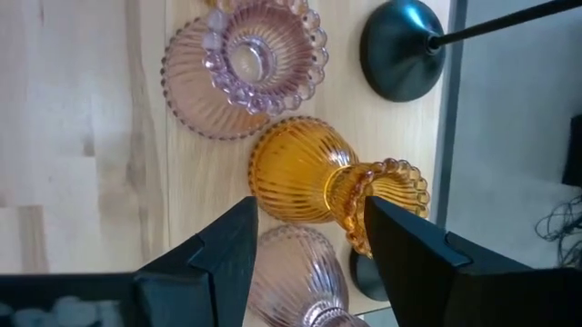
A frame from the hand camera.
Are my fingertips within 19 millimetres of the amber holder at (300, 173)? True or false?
False.
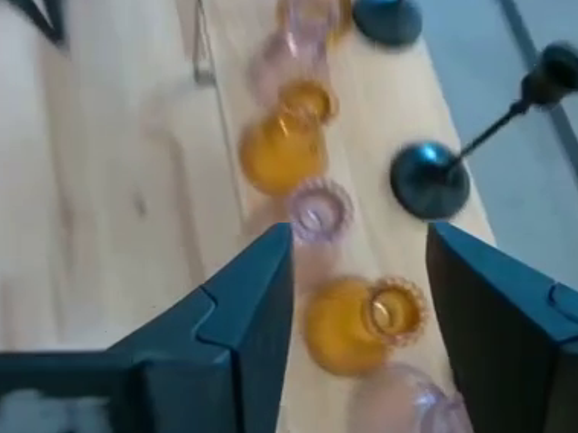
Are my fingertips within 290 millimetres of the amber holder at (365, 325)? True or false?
True.
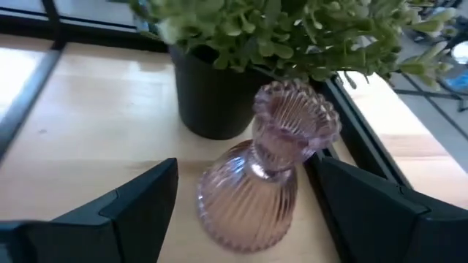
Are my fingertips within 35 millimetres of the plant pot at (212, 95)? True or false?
False.
